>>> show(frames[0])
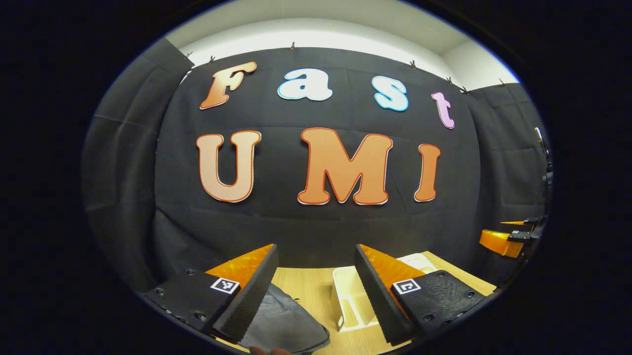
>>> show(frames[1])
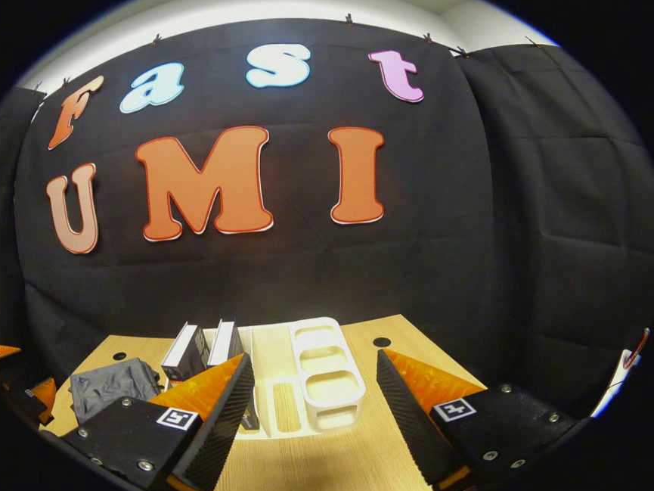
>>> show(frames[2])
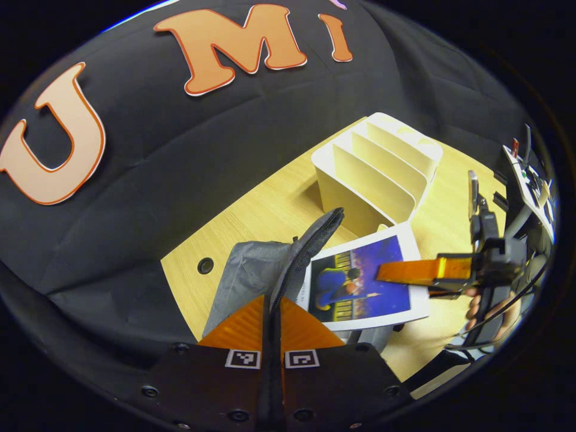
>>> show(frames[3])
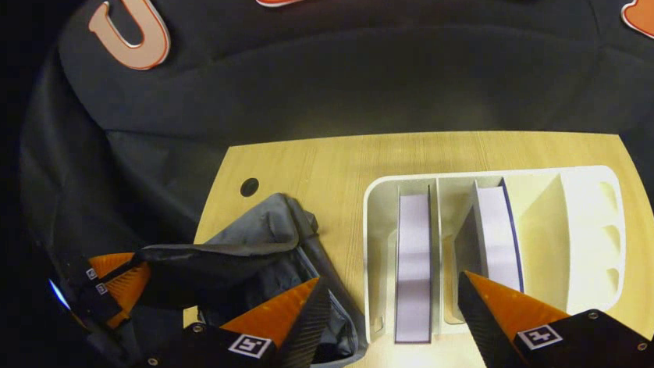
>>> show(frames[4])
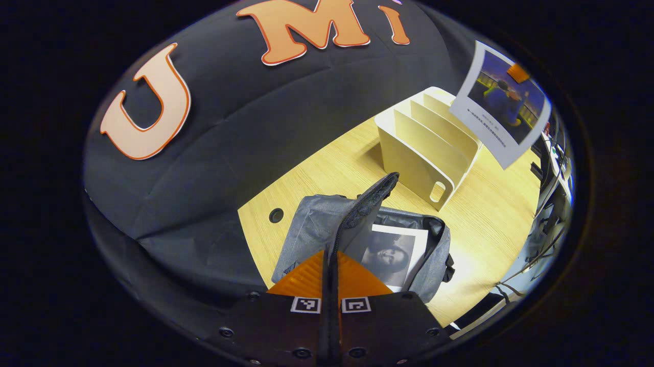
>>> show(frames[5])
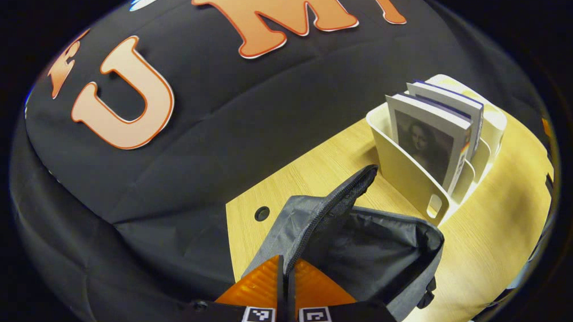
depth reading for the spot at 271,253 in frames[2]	461 mm.
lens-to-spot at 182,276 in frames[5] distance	598 mm.
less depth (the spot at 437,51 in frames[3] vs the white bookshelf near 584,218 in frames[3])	The white bookshelf near 584,218 in frames[3].
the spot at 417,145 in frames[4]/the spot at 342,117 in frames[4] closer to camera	The spot at 417,145 in frames[4].
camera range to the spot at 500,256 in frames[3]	162 mm.
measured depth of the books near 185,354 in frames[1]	296 mm.
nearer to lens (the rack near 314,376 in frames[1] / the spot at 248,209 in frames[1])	The rack near 314,376 in frames[1].
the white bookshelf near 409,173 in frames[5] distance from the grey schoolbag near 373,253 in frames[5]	203 mm.
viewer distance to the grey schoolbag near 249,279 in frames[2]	432 mm.
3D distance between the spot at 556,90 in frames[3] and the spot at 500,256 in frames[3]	393 mm.
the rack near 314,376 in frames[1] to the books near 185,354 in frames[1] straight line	224 mm.
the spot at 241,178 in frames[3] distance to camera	637 mm.
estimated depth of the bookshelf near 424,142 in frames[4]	357 mm.
